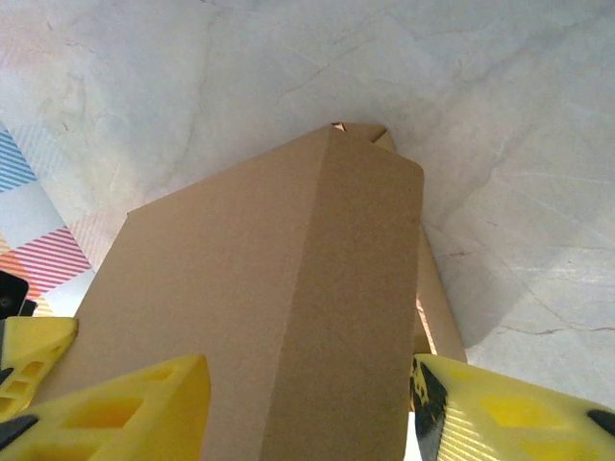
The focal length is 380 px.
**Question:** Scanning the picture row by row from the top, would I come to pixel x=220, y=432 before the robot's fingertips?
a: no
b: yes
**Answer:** a

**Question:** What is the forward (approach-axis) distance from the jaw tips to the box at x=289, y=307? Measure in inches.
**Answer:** 0.8 in

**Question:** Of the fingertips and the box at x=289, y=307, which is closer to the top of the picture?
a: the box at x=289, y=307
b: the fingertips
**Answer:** a

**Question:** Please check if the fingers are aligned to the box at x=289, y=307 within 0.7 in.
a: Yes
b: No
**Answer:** a

